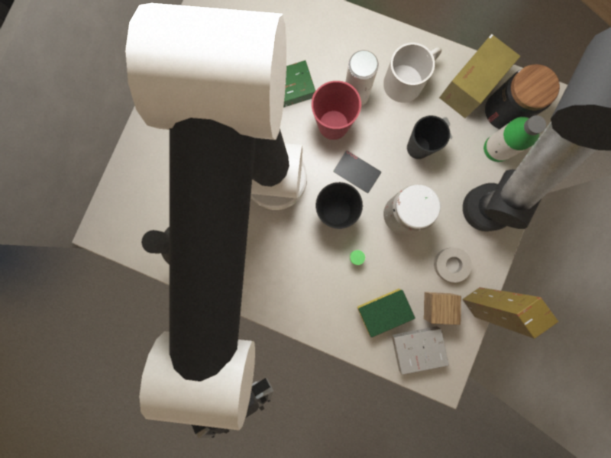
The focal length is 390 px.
The cylinder at x=357, y=257 sits 30 in from the camera.
The spot at pixel x=131, y=353 is at a depth of 65 in.
The actual distance between the spot at pixel x=575, y=119 and the cylinder at x=357, y=257 is close to 18 in.
The jar at x=522, y=95 lies at a distance from the spot at pixel x=423, y=68 of about 8 in.
Depth-wise, the spot at pixel x=327, y=79 exceeds the jar at x=522, y=95 by 5 in.
